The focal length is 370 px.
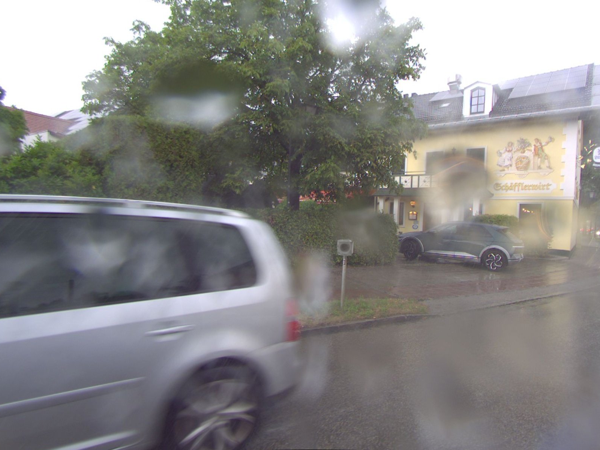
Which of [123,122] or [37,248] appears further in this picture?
[123,122]

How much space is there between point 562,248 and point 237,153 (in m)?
16.9

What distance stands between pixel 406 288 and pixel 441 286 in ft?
3.89

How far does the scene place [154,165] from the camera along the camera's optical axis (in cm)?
808

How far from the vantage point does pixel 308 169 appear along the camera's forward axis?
10.5 m

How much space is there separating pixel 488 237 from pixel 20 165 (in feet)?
43.2

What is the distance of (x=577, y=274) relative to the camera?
39.1ft

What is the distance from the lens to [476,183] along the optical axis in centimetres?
1884

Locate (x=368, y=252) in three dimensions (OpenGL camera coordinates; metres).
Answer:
(2.20, -0.85, -11.65)

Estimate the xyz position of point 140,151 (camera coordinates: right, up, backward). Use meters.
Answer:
(-3.29, 1.47, -7.81)

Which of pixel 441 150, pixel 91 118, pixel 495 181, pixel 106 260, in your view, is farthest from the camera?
pixel 441 150

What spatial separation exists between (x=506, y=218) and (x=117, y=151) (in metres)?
15.6

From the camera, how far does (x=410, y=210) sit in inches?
884

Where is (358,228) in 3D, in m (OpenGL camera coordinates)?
(1.81, -0.11, -11.29)

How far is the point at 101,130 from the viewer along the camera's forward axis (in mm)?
7698

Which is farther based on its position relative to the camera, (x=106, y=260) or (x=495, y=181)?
(x=495, y=181)

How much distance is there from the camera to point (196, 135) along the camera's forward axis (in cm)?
893

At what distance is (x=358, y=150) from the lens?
30.0 feet

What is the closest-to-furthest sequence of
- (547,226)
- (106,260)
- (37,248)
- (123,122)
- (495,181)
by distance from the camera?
1. (37,248)
2. (106,260)
3. (123,122)
4. (547,226)
5. (495,181)

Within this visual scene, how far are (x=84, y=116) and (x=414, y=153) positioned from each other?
18249 millimetres

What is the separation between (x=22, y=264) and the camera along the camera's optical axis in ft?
6.35

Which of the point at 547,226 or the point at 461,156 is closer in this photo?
the point at 547,226

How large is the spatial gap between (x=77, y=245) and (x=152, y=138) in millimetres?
6503
